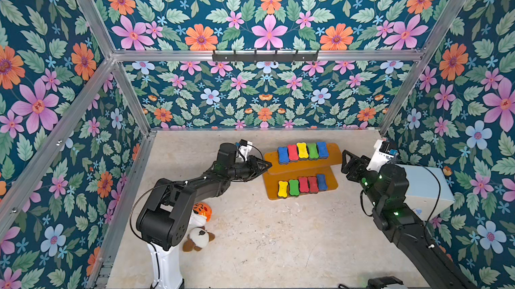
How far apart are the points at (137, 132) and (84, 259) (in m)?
0.59
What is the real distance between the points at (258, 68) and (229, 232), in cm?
65.9
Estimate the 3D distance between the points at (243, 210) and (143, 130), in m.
0.68
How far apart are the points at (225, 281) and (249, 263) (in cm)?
9.5
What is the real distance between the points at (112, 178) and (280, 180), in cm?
67.8
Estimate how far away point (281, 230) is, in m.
0.91
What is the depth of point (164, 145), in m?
1.18
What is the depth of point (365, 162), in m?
0.70
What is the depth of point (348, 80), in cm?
106.2
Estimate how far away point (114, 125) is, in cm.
102.1
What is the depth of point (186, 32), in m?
0.90
